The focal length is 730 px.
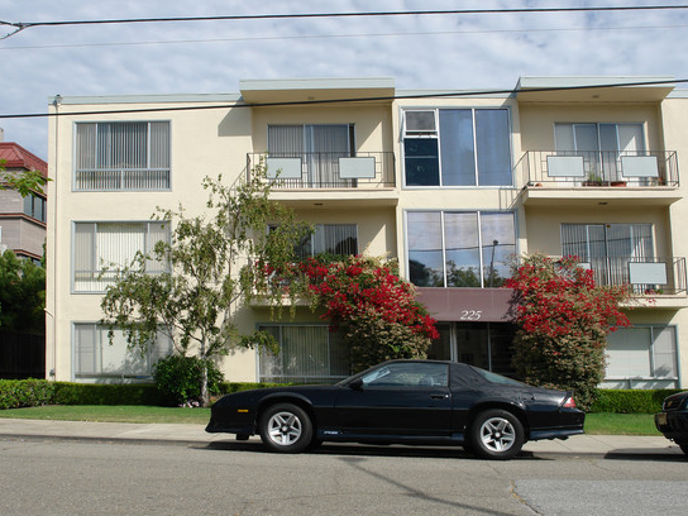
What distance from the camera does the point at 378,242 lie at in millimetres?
20153

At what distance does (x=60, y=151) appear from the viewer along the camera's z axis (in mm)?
20392

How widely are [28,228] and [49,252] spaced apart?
12.5 m

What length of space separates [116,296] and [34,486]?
395 inches

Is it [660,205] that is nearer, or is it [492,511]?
[492,511]

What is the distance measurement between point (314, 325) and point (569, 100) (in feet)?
31.3

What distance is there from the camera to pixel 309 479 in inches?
309

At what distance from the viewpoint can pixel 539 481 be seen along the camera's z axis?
8.06 m

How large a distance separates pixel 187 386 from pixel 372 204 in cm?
682

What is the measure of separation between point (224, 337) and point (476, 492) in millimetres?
11536

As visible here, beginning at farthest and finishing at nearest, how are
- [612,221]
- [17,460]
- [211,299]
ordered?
1. [612,221]
2. [211,299]
3. [17,460]

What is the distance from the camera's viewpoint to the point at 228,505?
658 centimetres

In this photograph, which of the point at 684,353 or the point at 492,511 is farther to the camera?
the point at 684,353

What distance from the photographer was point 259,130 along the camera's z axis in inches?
815

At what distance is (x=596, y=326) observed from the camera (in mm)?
17497

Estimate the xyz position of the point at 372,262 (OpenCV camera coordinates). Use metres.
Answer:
(0.73, 0.11, 18.63)

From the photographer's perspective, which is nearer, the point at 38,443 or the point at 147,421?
the point at 38,443

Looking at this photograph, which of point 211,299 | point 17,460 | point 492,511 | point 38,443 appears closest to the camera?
point 492,511

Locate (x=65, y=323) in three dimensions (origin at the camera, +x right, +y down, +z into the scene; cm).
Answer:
(-754, 176, 1988)

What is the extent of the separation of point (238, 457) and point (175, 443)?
7.62 ft

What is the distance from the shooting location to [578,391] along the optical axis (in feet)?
56.7

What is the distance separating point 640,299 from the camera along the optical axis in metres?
18.8

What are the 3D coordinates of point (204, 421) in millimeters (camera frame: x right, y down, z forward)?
(-2712, 3182, 14211)
